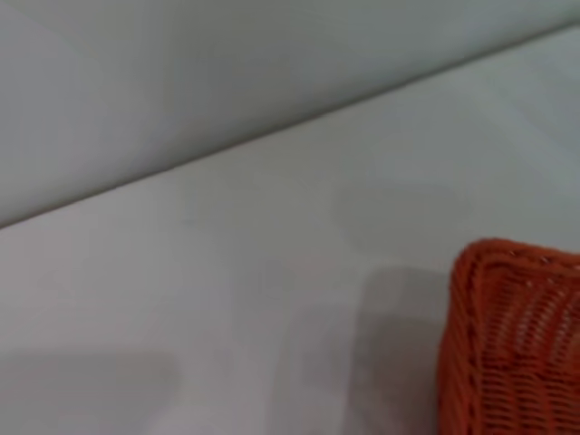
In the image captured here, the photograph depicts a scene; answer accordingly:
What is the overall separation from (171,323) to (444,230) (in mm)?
211

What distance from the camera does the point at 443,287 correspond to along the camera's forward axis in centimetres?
39.0

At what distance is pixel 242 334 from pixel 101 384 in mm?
89

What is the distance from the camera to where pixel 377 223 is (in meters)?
0.415

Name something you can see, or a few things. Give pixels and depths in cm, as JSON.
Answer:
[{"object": "grey wall", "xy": [181, 73], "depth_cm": 36.6}]

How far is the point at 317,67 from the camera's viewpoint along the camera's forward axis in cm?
44.2

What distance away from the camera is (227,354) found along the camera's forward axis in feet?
1.146

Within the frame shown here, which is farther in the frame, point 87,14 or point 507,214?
point 507,214

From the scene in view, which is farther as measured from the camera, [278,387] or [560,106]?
[560,106]

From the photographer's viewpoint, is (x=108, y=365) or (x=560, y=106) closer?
(x=108, y=365)

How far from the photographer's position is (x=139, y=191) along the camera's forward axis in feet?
1.345

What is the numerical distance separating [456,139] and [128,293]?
11.62 inches

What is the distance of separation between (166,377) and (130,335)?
3.6cm

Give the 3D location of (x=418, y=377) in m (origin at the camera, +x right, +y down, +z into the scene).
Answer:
(0.086, 0.101, 0.355)

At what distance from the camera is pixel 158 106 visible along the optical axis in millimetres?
378

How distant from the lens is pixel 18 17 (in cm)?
28.5

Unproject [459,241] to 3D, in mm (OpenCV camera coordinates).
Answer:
(131, 16, 414)

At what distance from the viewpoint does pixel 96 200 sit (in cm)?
40.2
